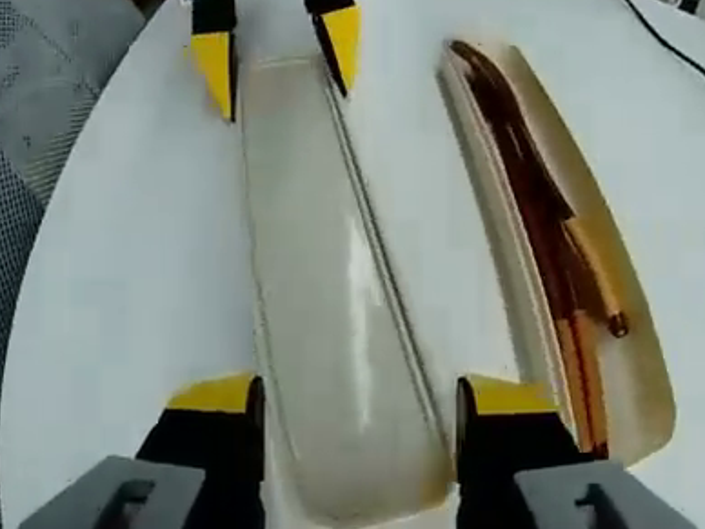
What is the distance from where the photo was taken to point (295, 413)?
5.01 inches

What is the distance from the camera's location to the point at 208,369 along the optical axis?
5.23 inches

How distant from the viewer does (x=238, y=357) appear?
0.446 feet

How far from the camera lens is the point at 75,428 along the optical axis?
0.380ft

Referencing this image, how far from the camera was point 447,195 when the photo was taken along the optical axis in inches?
6.76

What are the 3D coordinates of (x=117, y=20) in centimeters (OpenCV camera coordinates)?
(-20.1, -19.6, 22.9)

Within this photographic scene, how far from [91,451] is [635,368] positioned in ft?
0.69

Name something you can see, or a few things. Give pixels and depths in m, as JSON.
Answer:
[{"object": "lid", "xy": [324, 275], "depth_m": 0.152}]

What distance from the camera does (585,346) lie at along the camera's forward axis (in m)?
0.13

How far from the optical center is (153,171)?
0.18 m

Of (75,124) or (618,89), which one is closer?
(75,124)

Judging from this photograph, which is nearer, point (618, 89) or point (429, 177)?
point (429, 177)

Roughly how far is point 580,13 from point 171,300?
45.5 cm

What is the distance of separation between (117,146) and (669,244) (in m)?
0.32

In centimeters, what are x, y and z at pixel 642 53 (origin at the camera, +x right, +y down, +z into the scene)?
(30.4, -20.4, 26.7)

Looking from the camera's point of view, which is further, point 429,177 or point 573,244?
point 429,177

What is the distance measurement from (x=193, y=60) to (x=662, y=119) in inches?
14.24

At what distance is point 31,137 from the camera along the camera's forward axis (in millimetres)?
169
